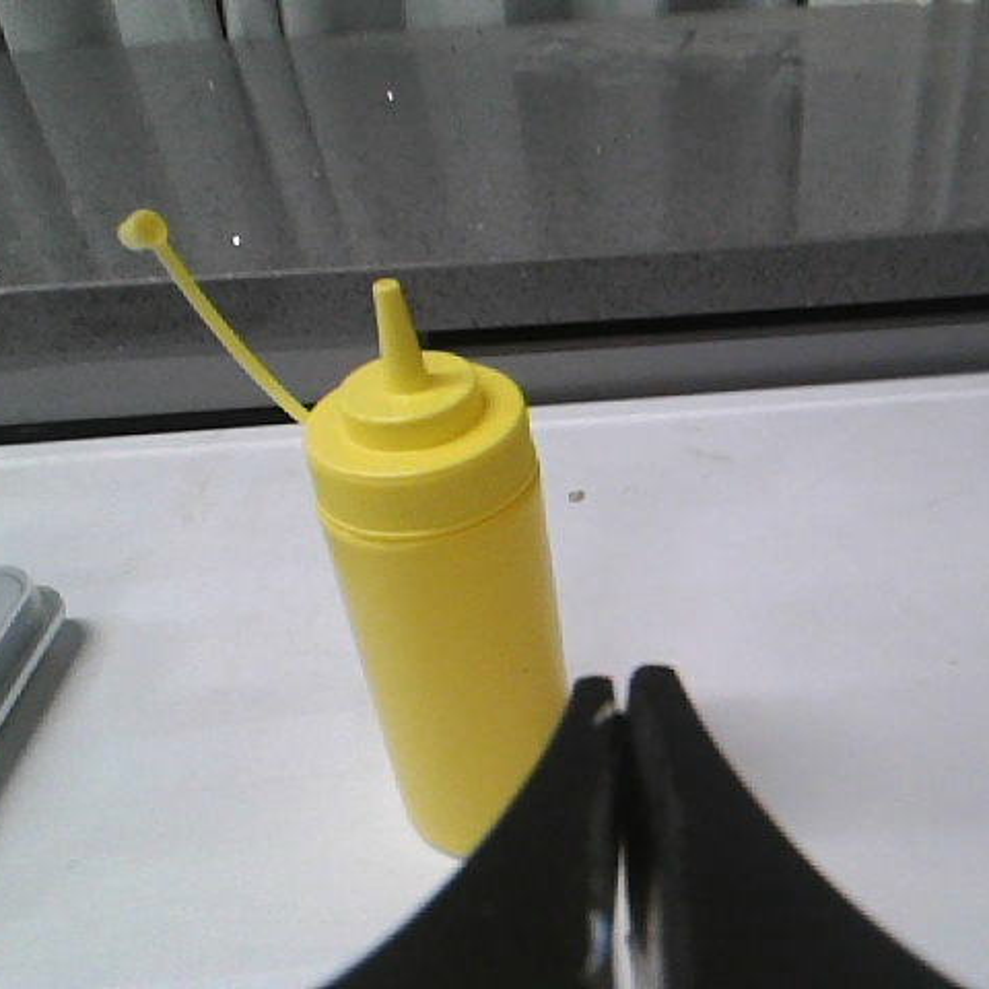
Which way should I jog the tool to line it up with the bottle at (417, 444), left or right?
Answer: left
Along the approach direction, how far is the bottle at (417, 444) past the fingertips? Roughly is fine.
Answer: roughly 15 cm
